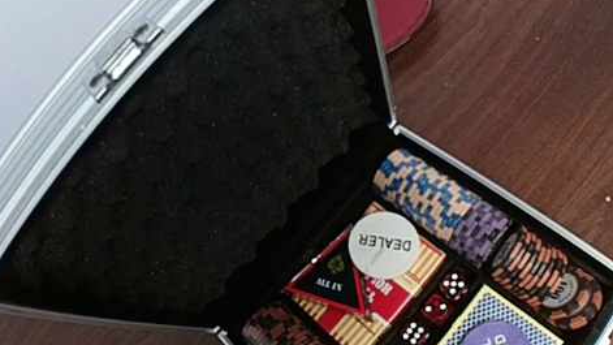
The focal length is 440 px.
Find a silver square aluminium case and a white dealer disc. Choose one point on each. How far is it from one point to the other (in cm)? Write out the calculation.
Silver square aluminium case: pixel (156, 17), depth ≈ 12.7 cm
White dealer disc: pixel (384, 245), depth ≈ 28.6 cm
Gap across the image ≈ 13.4 cm
Depth gap = 28.6 − 12.7 = 15.9 cm
Distance = √(gap across the image² + depth gap²) = √(13.4² + 15.9²) = 20.8 cm
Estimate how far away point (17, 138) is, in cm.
12.5
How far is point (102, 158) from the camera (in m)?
0.149
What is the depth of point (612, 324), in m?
0.216
